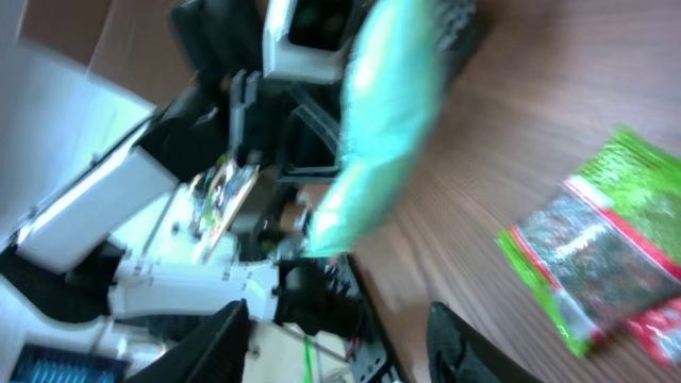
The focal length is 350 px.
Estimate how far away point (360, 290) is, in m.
0.56
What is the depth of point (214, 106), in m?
0.29
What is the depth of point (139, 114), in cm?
229.8
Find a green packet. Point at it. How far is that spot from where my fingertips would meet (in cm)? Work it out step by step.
Where the fingertips would meet: at (336, 317), depth ~ 9.5 cm
Green packet: at (592, 251), depth ~ 29.9 cm
Forward = object depth - fingertip depth = 29.9 - 9.5 = 20.4 cm
Right of the fingertips ~ 22.3 cm
Down from the fingertips ~ 1.9 cm
Distance = sqrt(forward**2 + right**2 + down**2) = sqrt(20.4**2 + 22.3**2 + 1.9**2) = 30.3 cm
